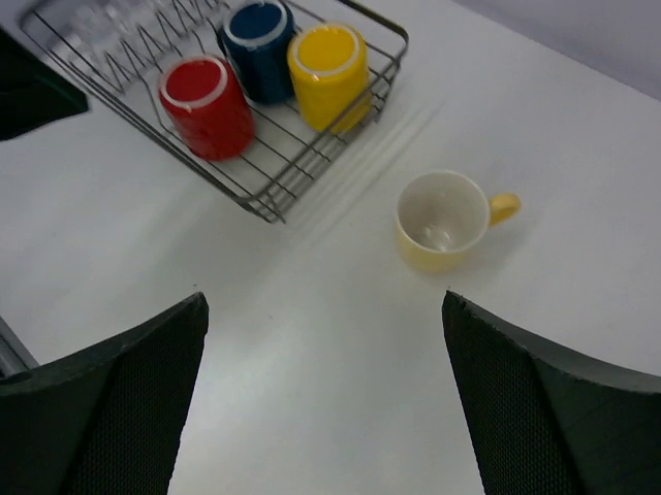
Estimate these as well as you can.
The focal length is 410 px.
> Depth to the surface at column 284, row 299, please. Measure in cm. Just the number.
43.8
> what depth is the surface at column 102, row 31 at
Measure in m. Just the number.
0.488
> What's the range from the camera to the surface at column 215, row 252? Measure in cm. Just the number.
46.5
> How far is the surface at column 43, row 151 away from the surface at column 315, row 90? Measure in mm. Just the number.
396
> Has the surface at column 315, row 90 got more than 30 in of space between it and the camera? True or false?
false
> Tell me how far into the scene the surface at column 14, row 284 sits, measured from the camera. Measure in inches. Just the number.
18.8
